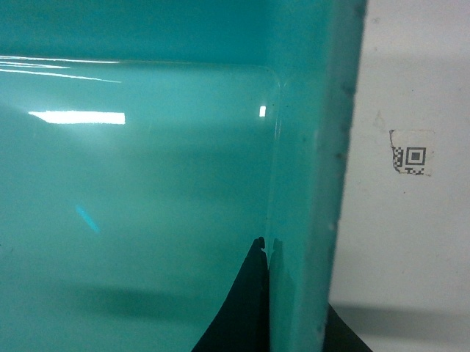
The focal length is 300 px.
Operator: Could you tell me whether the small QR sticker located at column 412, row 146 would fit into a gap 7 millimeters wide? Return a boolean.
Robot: false
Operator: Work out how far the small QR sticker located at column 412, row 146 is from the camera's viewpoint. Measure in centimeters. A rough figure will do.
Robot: 13
